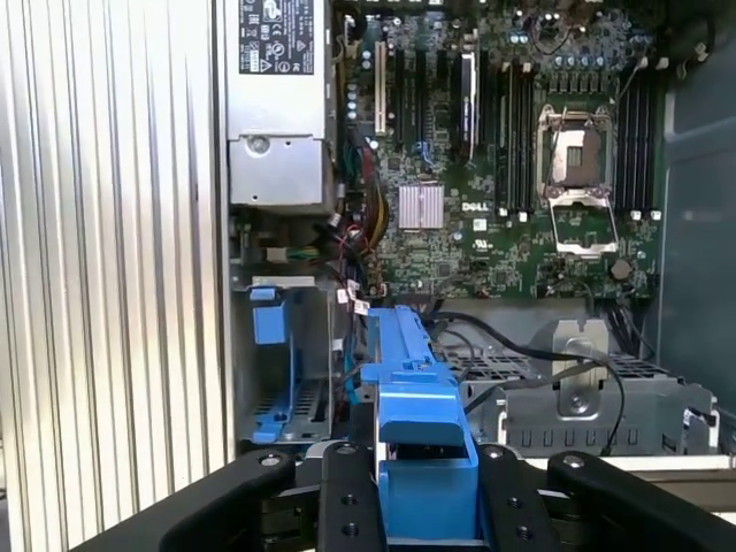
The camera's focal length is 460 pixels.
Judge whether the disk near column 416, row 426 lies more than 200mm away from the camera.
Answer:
no
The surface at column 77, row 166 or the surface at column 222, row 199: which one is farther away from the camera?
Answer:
the surface at column 77, row 166
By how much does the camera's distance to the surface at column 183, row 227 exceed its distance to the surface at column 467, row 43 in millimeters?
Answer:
98mm
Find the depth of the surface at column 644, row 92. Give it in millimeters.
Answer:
461mm
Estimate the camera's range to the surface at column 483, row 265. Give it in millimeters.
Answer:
472mm
